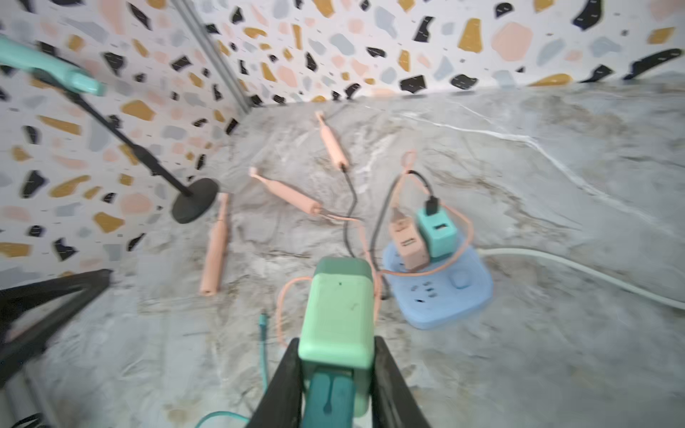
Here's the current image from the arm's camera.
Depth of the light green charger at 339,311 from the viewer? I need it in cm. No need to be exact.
9 cm
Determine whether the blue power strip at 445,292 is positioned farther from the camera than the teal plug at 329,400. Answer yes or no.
yes
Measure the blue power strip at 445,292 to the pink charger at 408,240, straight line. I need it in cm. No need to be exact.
6 cm
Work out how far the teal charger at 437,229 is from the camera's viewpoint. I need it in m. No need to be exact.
0.24 m
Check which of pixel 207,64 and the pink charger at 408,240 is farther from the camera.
pixel 207,64
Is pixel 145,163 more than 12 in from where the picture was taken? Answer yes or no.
yes
